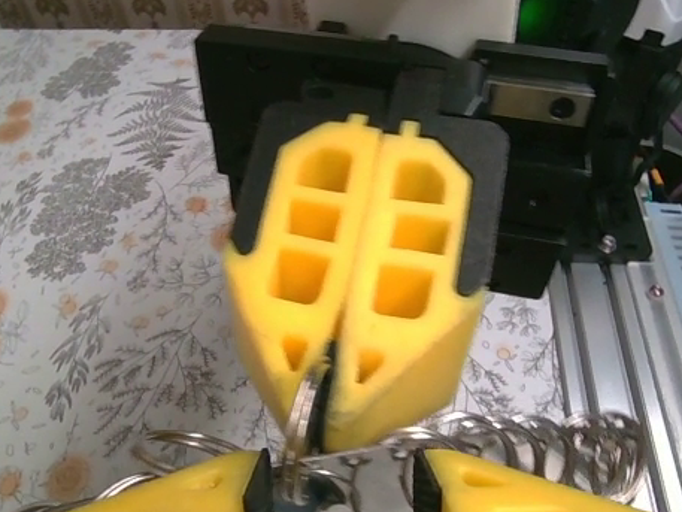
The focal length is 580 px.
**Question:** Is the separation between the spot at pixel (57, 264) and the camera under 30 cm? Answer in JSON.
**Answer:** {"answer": false}

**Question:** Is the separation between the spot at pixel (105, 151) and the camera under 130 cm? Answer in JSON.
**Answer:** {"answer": true}

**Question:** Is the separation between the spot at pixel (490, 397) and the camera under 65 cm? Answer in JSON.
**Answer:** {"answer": true}

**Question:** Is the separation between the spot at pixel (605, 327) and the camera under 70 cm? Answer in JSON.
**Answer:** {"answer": true}

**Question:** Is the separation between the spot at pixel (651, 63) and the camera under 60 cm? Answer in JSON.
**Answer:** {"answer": true}

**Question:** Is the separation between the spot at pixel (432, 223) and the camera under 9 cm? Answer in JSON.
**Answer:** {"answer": false}

